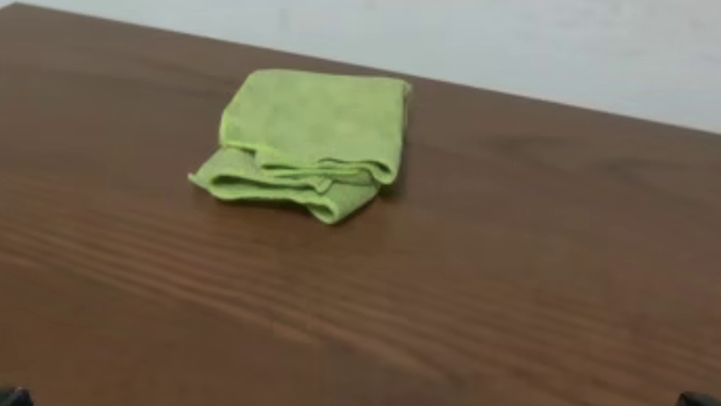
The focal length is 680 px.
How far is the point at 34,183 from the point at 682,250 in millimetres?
419

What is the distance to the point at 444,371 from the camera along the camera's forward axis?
33.4cm

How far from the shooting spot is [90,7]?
0.740 metres

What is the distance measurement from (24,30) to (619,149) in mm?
558

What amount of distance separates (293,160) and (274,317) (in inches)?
4.46

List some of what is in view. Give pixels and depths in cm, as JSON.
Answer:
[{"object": "cloth", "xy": [310, 145], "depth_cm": 44.1}]

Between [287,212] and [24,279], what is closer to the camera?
[24,279]

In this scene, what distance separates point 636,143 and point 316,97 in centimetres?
26.7

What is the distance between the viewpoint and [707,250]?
1.443 feet

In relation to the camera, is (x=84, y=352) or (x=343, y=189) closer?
(x=84, y=352)

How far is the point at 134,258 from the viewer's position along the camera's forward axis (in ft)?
1.256

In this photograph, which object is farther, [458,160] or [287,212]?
[458,160]

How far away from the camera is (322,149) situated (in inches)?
17.19

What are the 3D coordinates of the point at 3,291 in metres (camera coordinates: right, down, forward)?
(-0.187, 0.047, 0.351)

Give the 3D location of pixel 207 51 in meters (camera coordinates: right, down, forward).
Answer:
(-0.145, -0.144, 0.640)

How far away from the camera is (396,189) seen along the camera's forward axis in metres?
0.466

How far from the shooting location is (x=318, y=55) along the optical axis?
2.256ft

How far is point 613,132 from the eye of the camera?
56.9 centimetres
